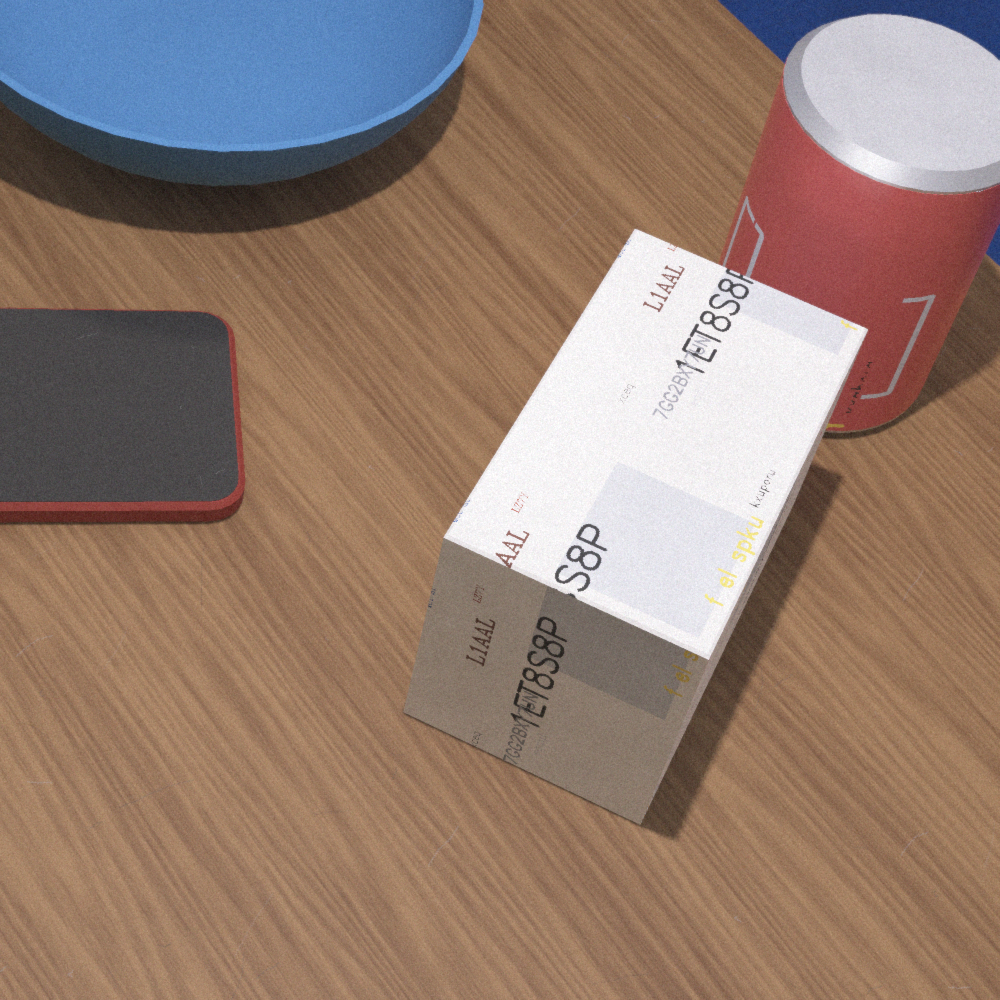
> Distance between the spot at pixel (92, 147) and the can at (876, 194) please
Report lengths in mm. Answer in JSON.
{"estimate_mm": 232}
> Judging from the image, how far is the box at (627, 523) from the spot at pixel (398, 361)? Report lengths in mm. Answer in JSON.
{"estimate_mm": 151}
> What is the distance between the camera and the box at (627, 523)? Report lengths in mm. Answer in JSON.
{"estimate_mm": 534}
